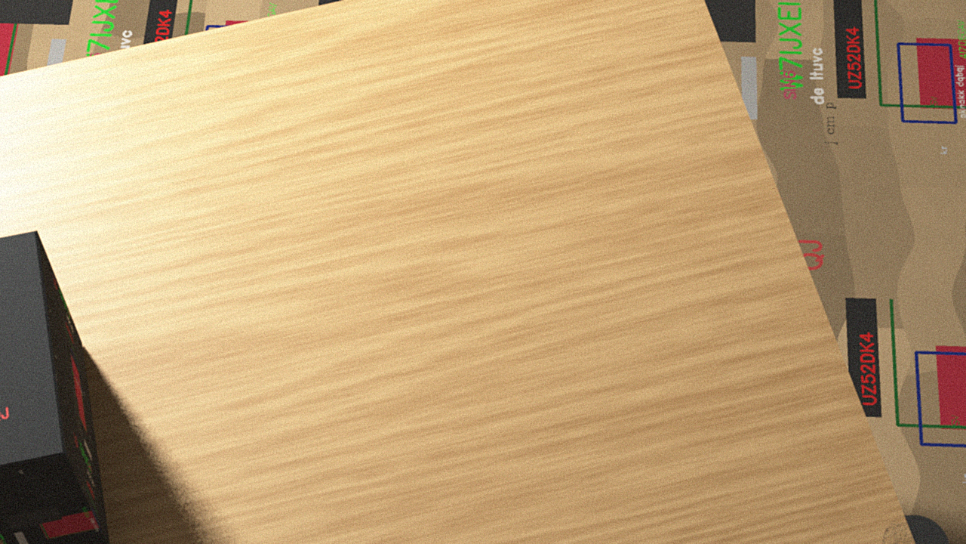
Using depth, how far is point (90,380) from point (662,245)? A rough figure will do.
0.20 m
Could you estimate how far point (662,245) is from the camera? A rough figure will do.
0.73 m
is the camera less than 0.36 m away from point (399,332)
no
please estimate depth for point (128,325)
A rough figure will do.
0.71 m
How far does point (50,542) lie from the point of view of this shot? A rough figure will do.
0.66 m
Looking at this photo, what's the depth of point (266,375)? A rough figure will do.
0.70 m
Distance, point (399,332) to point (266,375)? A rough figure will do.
0.05 m
